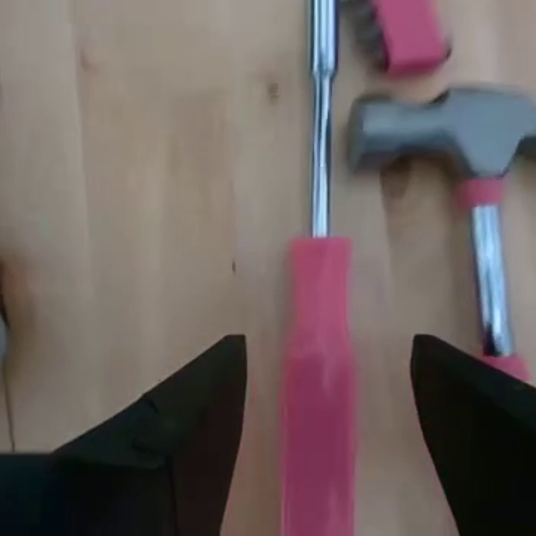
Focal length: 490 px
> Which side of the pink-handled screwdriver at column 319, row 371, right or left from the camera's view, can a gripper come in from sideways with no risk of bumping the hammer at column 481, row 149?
Left.
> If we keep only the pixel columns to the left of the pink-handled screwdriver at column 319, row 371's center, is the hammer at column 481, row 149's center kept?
No.
